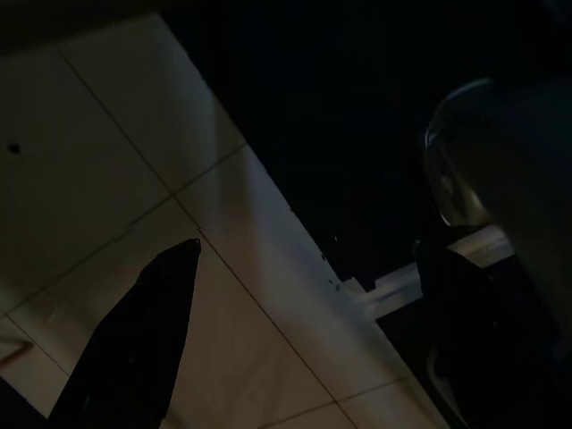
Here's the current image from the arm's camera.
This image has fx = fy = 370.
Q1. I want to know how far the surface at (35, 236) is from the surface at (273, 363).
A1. approximately 61.8 cm

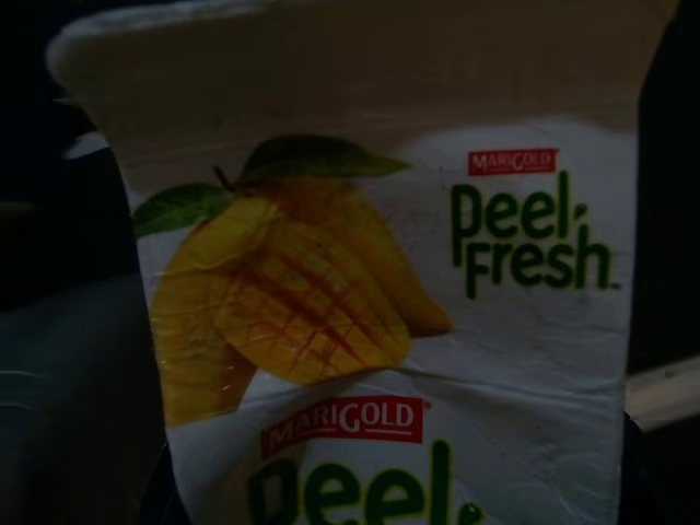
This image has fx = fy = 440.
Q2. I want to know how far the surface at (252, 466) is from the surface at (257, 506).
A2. approximately 0.7 cm

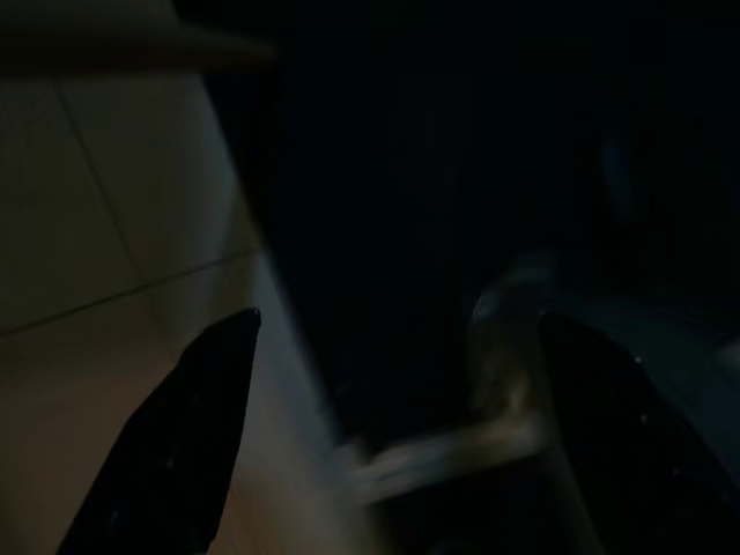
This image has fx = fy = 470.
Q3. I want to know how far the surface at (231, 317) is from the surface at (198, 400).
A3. approximately 2.6 cm

